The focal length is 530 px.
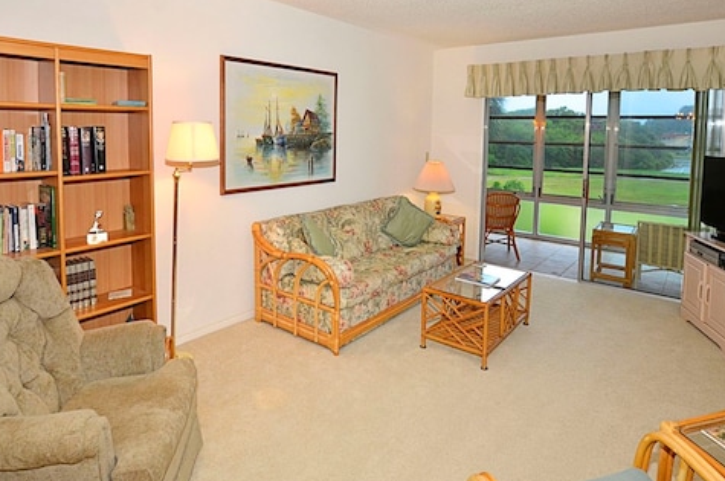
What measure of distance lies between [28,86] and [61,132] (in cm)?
39

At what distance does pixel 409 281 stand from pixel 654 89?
122 inches

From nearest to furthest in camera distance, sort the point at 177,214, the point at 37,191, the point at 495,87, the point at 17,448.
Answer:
1. the point at 17,448
2. the point at 37,191
3. the point at 177,214
4. the point at 495,87

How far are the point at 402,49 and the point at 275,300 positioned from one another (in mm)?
3441

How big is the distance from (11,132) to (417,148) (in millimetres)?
4751

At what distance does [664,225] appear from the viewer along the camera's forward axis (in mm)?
5608

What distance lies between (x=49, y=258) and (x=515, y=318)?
3.40 metres

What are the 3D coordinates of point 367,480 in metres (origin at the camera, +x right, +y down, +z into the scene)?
(0.02, 1.14, 2.58)

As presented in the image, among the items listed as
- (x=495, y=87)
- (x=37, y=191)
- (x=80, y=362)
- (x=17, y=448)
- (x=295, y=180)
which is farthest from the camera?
(x=495, y=87)

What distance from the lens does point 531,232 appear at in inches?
305

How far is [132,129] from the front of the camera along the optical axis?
3.48m

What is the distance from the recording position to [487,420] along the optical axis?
314cm

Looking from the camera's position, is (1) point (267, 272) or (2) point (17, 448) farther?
(1) point (267, 272)

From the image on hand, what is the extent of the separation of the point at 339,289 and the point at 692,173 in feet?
12.6

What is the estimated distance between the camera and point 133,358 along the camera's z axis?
256 centimetres

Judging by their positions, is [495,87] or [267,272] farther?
[495,87]

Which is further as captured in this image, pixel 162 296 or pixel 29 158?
pixel 162 296

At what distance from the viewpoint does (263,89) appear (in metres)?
4.40

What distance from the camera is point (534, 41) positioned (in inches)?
236

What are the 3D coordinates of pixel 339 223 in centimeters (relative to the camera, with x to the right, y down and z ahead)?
(-22, -16, 505)

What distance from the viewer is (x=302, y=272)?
13.5 feet

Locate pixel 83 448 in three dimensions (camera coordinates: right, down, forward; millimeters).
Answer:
(-935, 692, 1766)

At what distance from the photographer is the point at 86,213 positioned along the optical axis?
3.39m
